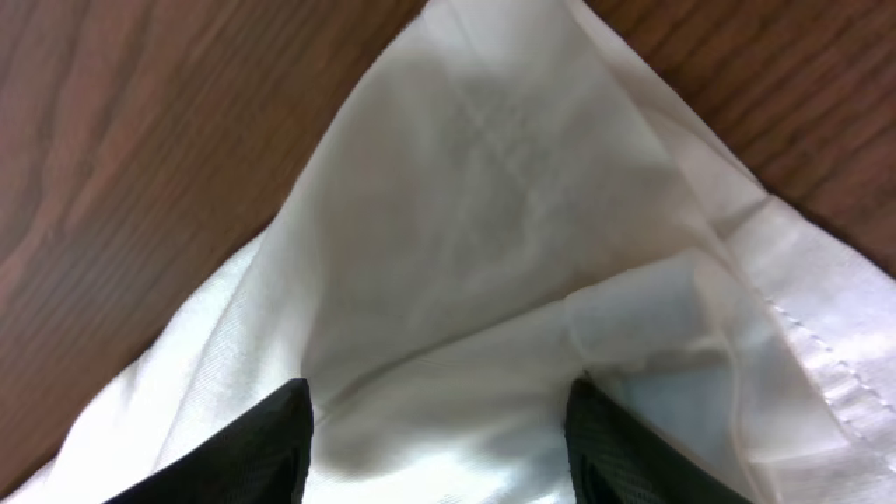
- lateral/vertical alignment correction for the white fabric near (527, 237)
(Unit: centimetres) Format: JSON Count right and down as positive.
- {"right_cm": 2, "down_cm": -3}
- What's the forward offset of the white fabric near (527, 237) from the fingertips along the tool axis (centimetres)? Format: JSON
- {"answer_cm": 2}
